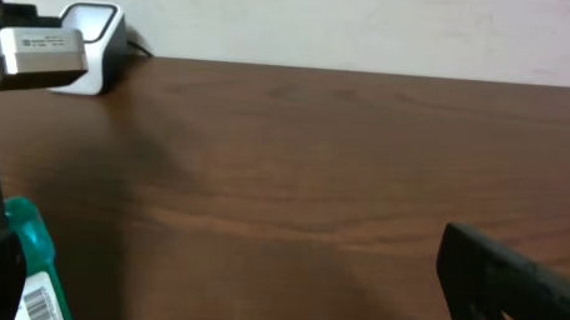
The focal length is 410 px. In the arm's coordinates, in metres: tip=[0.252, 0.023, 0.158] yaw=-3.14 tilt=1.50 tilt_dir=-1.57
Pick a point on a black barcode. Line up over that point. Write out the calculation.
Black barcode: at (41, 319)
Spot straight below the gripper: below the picture
Error right in the picture: about -0.084 m
Error up in the picture: about 0.050 m
Picture right, in the arm's axes = (cos(yaw), sin(yaw)) = (cos(-3.14), sin(-3.14)) = (-1.000, -0.002)
Picture up, in the arm's axes = (-sin(yaw), cos(yaw)) = (0.002, -1.000)
Move = error right * picture right + error up * picture up = -0.084 * (-1.000, -0.002) + 0.050 * (0.002, -1.000) = (0.084, -0.050) m
Target = tip + move = (0.252, 0.023) + (0.084, -0.050) = (0.336, -0.027) m
Distance to move = sqrt(0.084^2 + (-0.050)^2) = 0.098 m
Lined up already (within 0.02 m)? 0.098 >= 0.02, so no
